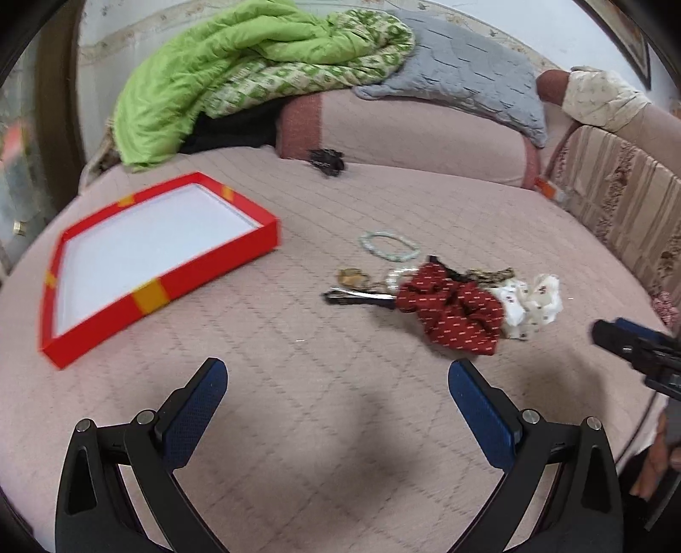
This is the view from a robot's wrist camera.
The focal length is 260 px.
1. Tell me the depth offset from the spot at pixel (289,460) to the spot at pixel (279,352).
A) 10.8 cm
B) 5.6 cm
B) 5.6 cm
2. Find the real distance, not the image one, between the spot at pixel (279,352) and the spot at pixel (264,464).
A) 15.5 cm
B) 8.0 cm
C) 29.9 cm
B) 8.0 cm
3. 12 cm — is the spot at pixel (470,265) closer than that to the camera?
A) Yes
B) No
B) No
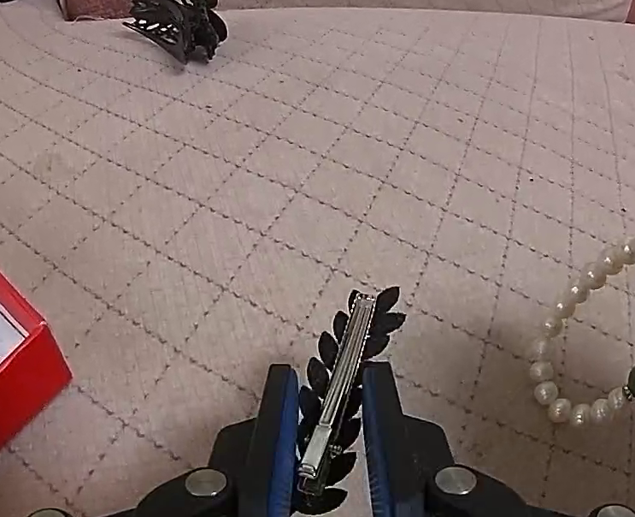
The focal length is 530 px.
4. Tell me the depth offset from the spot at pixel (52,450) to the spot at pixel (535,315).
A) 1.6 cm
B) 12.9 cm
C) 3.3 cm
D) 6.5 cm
D) 6.5 cm
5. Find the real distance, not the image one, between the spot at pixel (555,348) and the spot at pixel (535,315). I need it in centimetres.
1.9 cm.
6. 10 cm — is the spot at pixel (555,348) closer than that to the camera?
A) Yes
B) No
B) No
